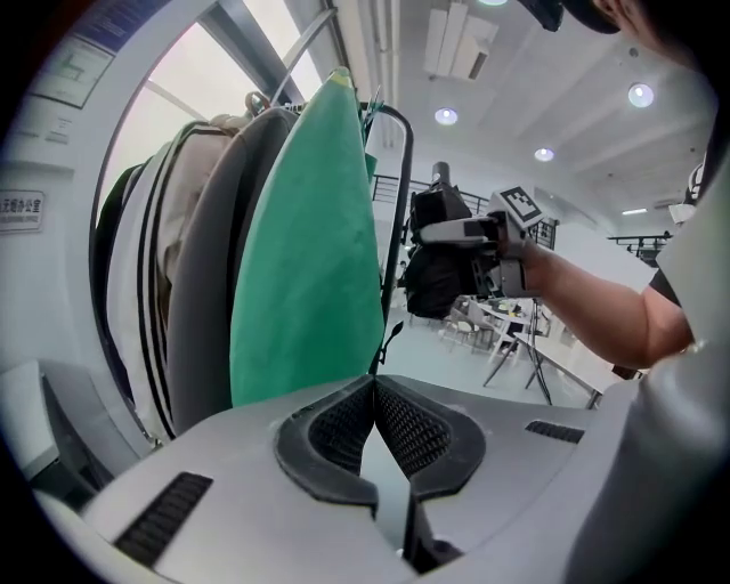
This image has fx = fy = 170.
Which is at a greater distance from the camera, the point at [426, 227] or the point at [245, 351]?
point at [426, 227]
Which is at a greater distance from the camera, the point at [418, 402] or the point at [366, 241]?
point at [366, 241]
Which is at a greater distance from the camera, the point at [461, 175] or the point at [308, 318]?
point at [461, 175]
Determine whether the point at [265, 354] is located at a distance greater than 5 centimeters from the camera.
yes
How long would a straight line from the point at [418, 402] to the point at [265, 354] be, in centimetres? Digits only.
10.9
